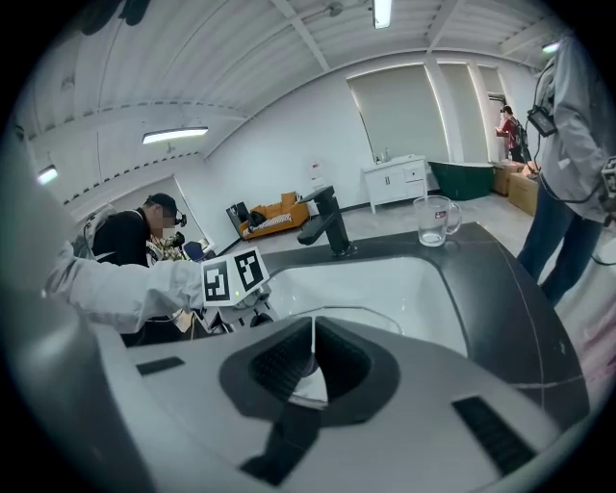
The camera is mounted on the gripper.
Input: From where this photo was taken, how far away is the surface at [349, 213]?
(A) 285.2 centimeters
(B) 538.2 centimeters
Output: (A) 285.2 centimeters
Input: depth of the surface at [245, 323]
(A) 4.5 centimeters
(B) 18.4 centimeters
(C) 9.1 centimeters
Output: (B) 18.4 centimeters
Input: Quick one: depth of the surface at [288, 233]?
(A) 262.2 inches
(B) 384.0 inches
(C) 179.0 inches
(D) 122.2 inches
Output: (D) 122.2 inches
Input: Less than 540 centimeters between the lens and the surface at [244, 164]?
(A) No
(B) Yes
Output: (B) Yes
